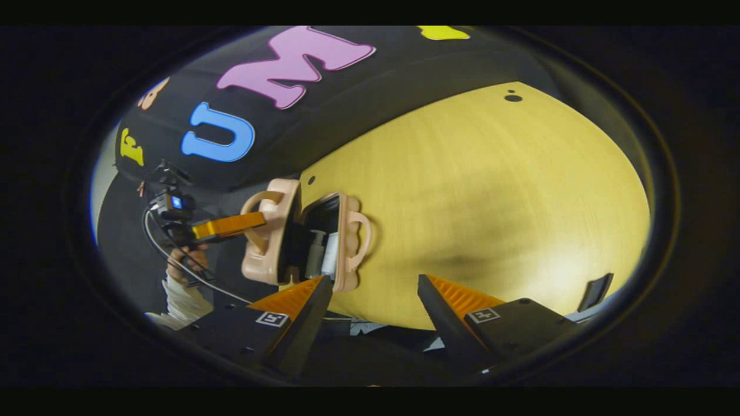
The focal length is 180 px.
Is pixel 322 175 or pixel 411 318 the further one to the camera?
pixel 322 175

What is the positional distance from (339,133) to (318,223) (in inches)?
15.21

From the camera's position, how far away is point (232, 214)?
0.711 meters

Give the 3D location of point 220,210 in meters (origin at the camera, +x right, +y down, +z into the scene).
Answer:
(-0.743, -0.004, 0.638)

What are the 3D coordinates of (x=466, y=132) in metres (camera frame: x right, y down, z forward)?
(0.236, -0.216, 0.347)

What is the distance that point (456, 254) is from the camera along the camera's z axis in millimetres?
276

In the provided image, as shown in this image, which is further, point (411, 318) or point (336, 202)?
point (336, 202)

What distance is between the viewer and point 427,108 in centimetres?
47.1

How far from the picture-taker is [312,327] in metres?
0.078

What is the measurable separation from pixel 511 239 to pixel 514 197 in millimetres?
85

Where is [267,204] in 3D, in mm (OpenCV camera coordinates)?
(-205, -12, 317)

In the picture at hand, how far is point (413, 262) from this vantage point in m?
0.324

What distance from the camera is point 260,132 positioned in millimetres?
496

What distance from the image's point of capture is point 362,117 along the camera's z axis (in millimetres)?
548

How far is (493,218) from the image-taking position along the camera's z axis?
0.252 metres

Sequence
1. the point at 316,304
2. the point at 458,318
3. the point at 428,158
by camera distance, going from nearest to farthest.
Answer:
1. the point at 458,318
2. the point at 316,304
3. the point at 428,158

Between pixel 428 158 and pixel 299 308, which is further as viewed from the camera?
pixel 428 158

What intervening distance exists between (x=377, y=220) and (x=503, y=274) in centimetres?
31.3

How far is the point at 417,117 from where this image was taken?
1.586 feet

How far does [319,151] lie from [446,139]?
514 millimetres

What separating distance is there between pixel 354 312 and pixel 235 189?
0.826m

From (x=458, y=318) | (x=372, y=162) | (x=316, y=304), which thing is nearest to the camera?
(x=458, y=318)

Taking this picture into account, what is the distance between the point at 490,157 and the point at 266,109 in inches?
25.50
